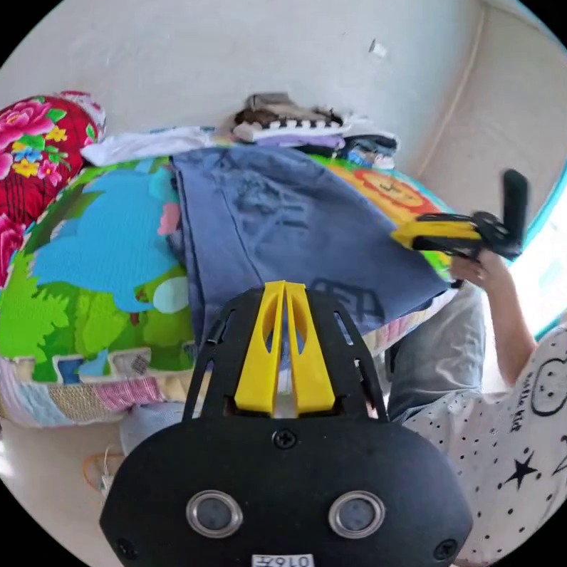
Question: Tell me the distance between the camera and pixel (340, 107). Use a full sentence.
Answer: As far as I can tell, pixel (340, 107) is 32.6 inches from the camera.

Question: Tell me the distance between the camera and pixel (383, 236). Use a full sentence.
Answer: As far as I can tell, pixel (383, 236) is 11.3 inches from the camera.

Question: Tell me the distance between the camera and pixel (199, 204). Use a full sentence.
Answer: As far as I can tell, pixel (199, 204) is 11.1 inches from the camera.

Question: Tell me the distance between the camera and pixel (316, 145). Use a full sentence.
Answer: As far as I can tell, pixel (316, 145) is 26.6 inches from the camera.

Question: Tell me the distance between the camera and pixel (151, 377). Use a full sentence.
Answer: As far as I can tell, pixel (151, 377) is 6.4 inches from the camera.

